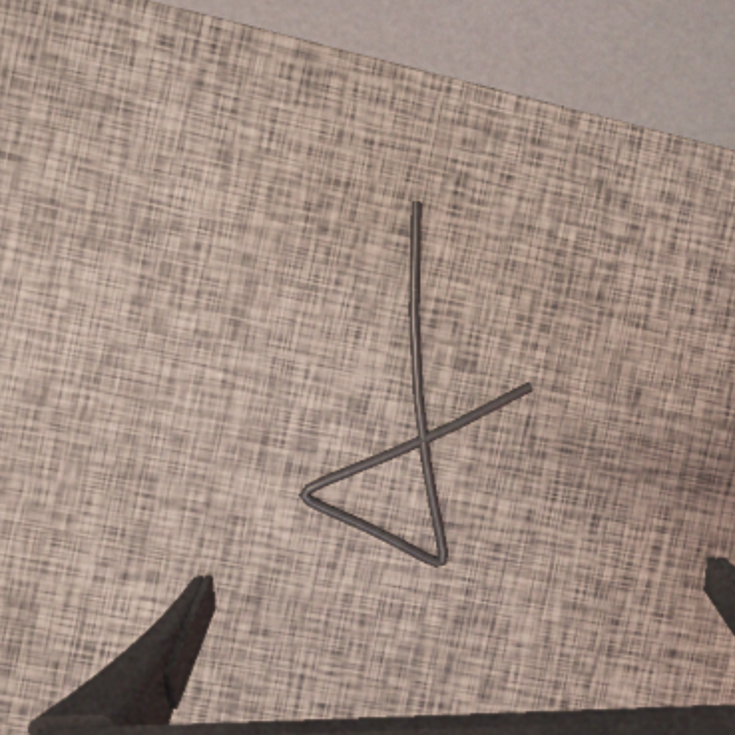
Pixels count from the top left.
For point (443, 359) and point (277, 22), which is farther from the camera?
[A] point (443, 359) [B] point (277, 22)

B

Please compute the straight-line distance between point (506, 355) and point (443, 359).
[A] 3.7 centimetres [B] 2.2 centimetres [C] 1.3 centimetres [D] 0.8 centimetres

A

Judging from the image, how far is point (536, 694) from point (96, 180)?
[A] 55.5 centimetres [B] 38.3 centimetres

B

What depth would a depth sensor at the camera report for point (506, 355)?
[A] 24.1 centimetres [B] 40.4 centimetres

B

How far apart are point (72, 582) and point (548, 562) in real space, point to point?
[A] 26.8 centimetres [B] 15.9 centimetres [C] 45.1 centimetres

A

